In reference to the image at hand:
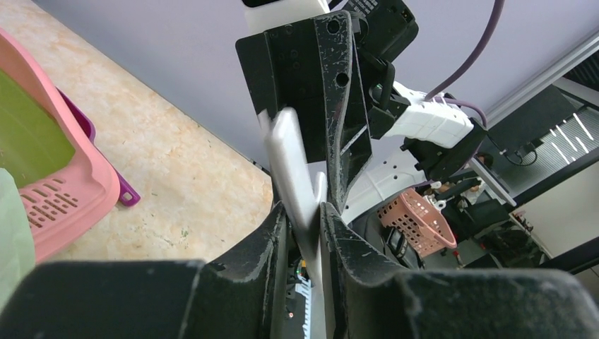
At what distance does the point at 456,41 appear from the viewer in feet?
2.293

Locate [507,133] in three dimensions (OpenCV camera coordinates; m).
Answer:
(0.606, -0.109, 0.903)

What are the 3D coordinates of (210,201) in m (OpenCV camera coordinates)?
(-0.190, 0.065, 0.613)

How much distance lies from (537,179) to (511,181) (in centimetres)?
29.7

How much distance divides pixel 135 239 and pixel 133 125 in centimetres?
25.6

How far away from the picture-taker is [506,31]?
68.9 cm

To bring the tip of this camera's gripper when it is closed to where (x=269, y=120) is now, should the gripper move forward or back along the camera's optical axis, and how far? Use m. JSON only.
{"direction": "forward", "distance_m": 0.044}

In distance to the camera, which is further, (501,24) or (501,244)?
(501,244)

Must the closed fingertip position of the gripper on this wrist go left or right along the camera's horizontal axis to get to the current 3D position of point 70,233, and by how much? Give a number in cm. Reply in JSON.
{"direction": "left", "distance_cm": 24.2}

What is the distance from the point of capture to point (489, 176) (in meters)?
1.013

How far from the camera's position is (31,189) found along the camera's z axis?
0.316 metres

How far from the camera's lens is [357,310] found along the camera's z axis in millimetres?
63

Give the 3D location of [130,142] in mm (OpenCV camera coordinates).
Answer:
(-326, -51, 567)

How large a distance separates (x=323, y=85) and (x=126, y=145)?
0.503m

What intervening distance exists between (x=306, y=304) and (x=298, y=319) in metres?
0.047

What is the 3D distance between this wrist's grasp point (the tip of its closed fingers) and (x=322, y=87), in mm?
85

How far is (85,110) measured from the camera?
543mm

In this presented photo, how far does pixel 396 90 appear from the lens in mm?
375

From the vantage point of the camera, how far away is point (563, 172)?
406.7 cm

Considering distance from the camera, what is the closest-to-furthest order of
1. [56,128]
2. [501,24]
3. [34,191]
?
[34,191] < [56,128] < [501,24]

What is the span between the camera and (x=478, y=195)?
13.766 ft

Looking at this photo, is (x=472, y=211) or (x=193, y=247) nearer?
(x=193, y=247)

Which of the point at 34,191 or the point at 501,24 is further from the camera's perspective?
the point at 501,24

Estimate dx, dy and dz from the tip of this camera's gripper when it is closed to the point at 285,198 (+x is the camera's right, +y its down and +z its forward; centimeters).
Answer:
(-0.8, -0.7, -2.4)

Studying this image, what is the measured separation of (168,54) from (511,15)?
0.799m

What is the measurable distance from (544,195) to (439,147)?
486.6 centimetres

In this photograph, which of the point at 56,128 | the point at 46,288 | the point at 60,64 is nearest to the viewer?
the point at 46,288
